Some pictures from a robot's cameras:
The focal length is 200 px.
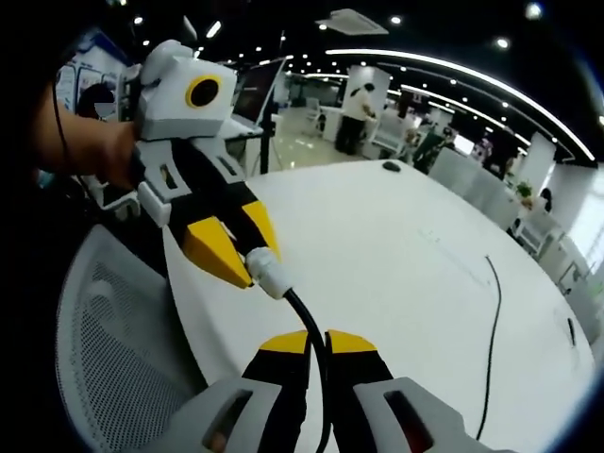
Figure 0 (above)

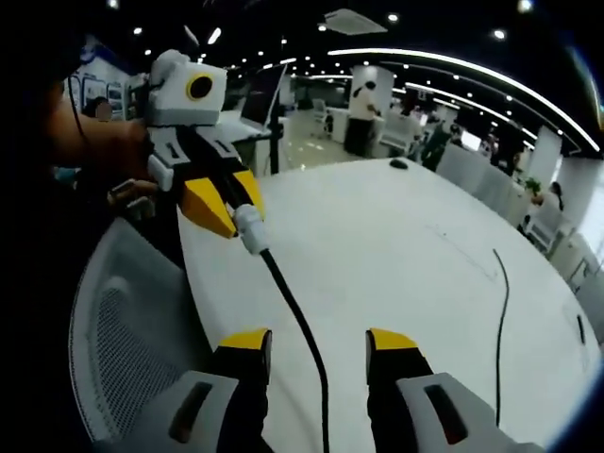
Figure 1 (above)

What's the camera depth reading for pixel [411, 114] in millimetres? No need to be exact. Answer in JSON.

{"estimate_mm": 2480}

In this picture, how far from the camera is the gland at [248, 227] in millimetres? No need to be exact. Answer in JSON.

{"estimate_mm": 129}

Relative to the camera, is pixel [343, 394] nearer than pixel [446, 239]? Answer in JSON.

{"estimate": true}

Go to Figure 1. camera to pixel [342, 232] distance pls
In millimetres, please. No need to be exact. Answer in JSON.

{"estimate_mm": 444}

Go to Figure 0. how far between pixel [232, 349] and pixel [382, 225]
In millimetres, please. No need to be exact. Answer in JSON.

{"estimate_mm": 440}

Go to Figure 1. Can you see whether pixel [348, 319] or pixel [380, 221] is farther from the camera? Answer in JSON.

{"estimate": "pixel [380, 221]"}

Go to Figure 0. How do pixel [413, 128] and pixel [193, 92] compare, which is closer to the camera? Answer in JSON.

{"estimate": "pixel [193, 92]"}

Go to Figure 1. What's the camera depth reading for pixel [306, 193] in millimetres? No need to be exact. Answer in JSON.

{"estimate_mm": 567}

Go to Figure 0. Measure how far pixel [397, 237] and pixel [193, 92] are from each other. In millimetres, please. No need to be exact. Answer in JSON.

{"estimate_mm": 489}

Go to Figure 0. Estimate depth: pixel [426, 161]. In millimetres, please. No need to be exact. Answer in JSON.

{"estimate_mm": 2135}

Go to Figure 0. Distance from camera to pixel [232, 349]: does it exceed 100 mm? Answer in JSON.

{"estimate": true}

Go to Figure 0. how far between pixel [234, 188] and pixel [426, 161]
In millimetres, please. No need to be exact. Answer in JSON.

{"estimate_mm": 2673}

